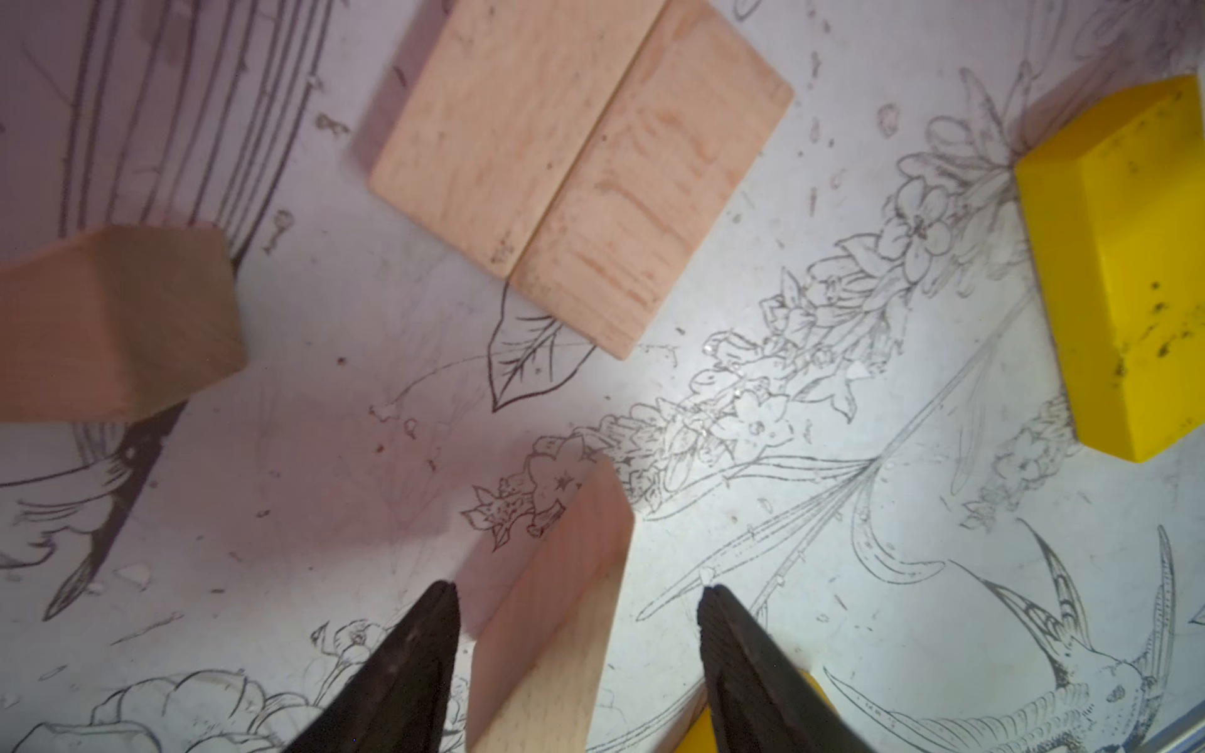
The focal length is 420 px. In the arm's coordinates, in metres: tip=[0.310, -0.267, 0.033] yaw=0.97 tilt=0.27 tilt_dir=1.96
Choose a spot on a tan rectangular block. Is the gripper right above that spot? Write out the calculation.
Tan rectangular block: at (692, 116)
Spot straight below the gripper: (583, 608)
Error right in the picture ≈ 0.022 m
Error up in the picture ≈ 0.096 m
Picture right, in the arm's axes = (cos(yaw), sin(yaw)) = (cos(0.97), sin(0.97)) = (0.565, 0.825)
Picture up, in the arm's axes = (-sin(yaw), cos(yaw)) = (-0.825, 0.565)
Move = error right * picture right + error up * picture up = 0.022 * (0.565, 0.825) + 0.096 * (-0.825, 0.565) = (-0.067, 0.072) m
Target = tip + move = (0.310, -0.267) + (-0.067, 0.072) = (0.243, -0.195) m
Distance to move = sqrt((-0.067)^2 + 0.072^2) = 0.098 m
Lined up (within 0.02 m)? 0.098 >= 0.02, so no
